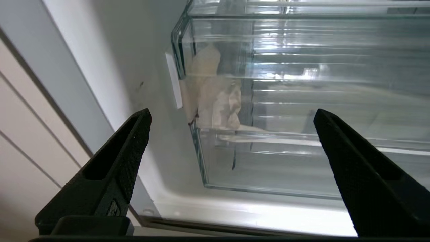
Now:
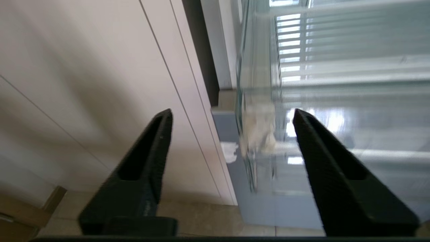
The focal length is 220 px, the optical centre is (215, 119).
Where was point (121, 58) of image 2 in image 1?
out of view
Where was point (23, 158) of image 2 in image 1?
out of view
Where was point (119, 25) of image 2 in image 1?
out of view
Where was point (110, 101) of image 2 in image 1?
out of view
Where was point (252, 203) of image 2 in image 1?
out of view
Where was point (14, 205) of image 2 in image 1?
out of view
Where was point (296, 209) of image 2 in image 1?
out of view
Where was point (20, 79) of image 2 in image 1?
out of view
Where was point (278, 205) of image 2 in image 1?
out of view
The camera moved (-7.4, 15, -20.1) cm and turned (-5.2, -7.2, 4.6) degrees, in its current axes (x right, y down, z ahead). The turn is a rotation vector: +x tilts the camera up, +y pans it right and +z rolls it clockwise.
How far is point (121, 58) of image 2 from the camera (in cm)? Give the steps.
In image 1: out of view, so can't triangulate
Estimated depth ≈ 45.2 cm
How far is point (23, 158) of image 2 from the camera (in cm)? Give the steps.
In image 1: out of view, so can't triangulate
Estimated depth ≈ 92.5 cm
